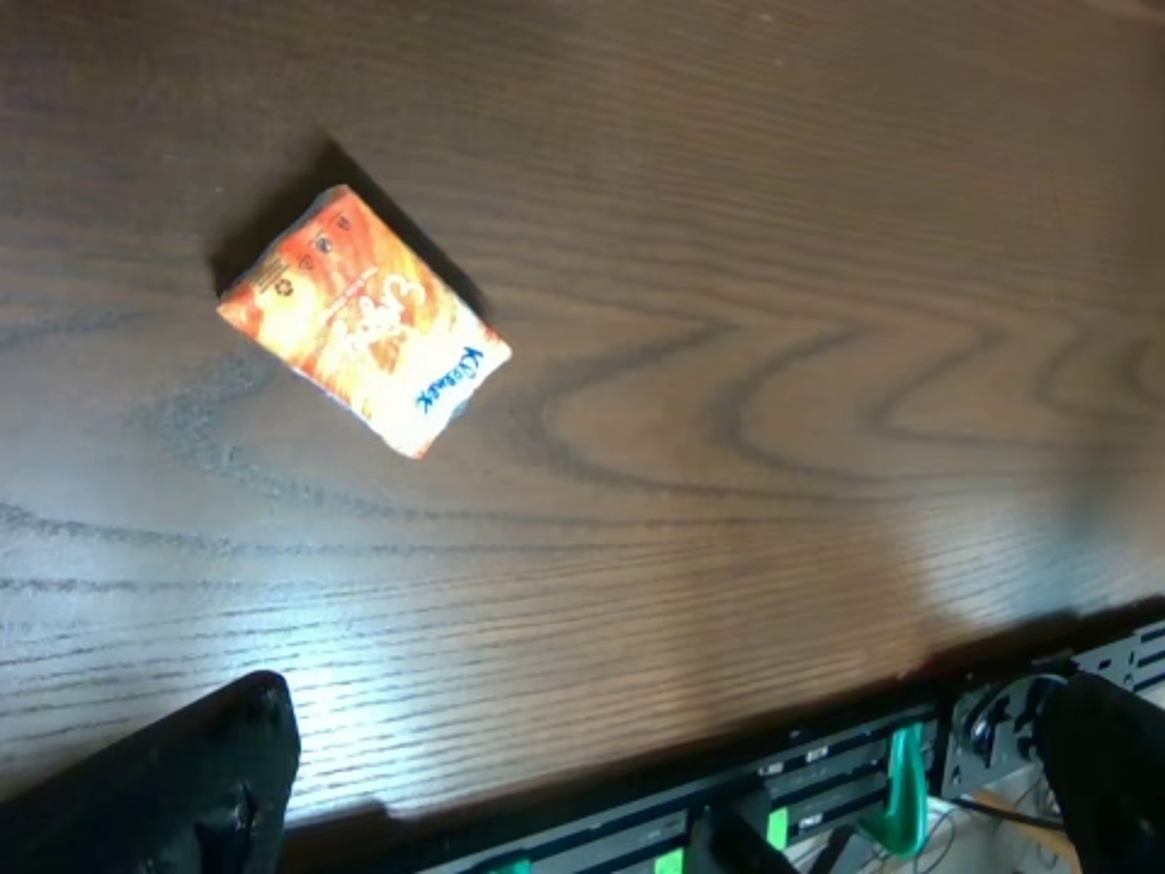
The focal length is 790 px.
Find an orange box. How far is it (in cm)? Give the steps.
Location: (341, 302)
Edges: (274, 241), (454, 412)
Size in pixels = sqrt((454 - 274)^2 + (412 - 241)^2) = 248 px
True size: about 7.3 cm
Depth = focal length * true size / size in pixels = 790 * 7.3 / 248 = 23.3 cm
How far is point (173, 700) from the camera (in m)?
0.260
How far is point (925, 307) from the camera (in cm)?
41.2
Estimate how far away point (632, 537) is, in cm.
34.4
